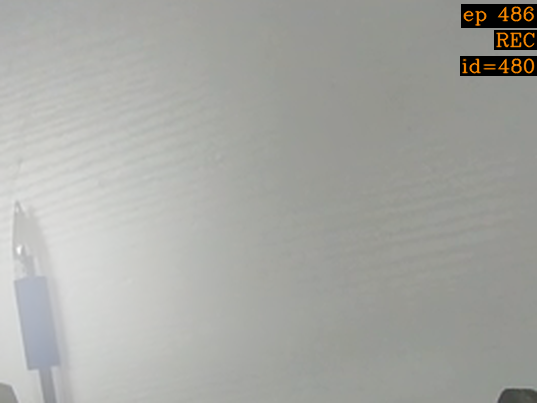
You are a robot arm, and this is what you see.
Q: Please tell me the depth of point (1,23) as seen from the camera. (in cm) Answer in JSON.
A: {"result_cm": 26.9}
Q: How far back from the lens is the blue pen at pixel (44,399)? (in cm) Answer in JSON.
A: {"result_cm": 24.7}
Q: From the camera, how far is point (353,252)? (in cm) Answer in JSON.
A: {"result_cm": 24.8}
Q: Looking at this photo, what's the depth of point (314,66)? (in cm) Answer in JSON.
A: {"result_cm": 25.8}
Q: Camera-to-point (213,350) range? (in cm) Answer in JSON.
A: {"result_cm": 24.7}
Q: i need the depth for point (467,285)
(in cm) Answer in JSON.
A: {"result_cm": 24.4}
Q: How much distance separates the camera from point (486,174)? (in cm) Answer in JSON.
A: {"result_cm": 24.8}
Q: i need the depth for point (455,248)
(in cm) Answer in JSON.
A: {"result_cm": 24.6}
